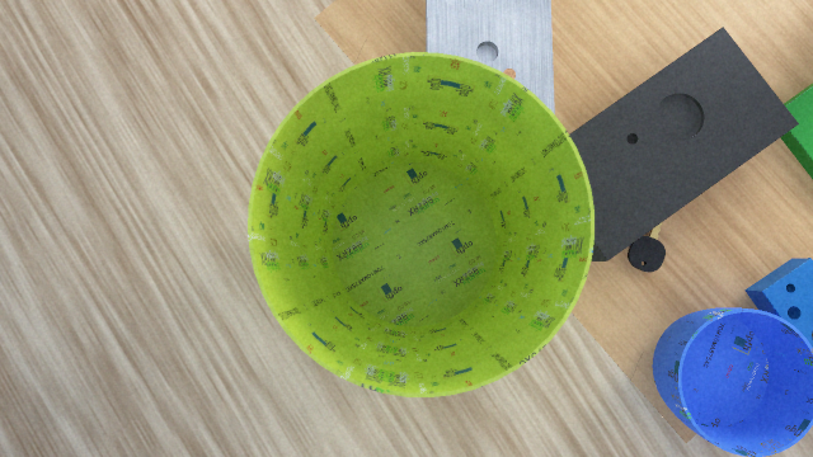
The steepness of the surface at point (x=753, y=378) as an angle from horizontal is 0 degrees.
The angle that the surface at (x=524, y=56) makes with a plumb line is 90 degrees.
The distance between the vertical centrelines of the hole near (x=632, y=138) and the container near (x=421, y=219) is 17.1 centimetres.
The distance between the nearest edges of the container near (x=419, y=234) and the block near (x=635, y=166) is 3.4 centimetres.
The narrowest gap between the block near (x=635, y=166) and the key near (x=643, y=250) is 0.5 centimetres.
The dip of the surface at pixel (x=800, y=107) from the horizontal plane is 0 degrees.
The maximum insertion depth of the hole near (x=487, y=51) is 0.7 centimetres.
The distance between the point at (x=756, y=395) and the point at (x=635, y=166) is 20.5 centimetres.
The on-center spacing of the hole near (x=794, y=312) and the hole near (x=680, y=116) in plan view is 17.1 centimetres.
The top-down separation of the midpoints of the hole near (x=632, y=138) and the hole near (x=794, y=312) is 18.1 centimetres.
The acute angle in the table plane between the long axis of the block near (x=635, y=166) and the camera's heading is 56 degrees.
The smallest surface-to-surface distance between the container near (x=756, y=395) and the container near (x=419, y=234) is 13.3 centimetres.
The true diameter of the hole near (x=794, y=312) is 1.0 centimetres.
